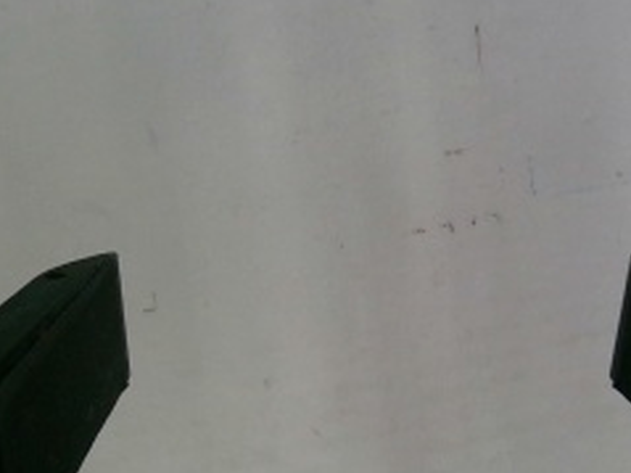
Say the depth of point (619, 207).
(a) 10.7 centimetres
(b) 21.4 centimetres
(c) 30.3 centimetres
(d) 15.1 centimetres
b
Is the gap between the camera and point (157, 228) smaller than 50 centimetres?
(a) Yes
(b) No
a
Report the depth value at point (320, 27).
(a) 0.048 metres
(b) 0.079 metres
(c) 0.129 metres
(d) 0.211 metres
d
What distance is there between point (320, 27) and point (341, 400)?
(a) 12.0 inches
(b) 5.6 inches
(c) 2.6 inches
b
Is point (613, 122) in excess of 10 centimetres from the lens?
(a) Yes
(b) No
a
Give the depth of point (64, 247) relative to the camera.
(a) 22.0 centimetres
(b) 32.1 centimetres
a
